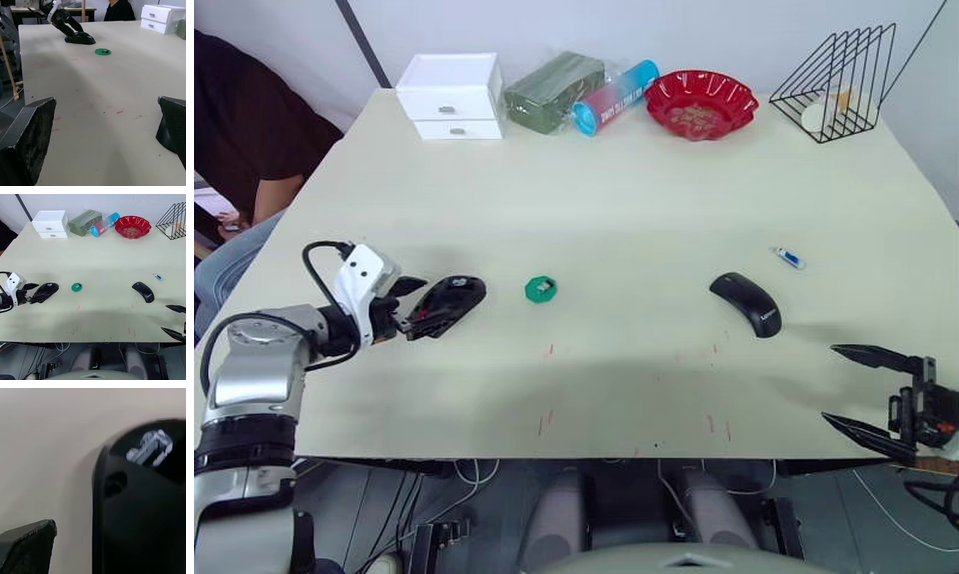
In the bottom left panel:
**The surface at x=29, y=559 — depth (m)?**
It's 0.085 m away.

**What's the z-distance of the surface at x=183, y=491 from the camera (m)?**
I'd estimate 0.101 m.

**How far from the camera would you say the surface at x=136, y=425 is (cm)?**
Looks like 14.8 cm.

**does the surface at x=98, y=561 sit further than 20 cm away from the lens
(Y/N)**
N.

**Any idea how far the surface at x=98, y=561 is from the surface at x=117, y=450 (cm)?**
About 3.7 cm, straight-line.

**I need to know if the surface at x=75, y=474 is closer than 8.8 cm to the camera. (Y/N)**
N.

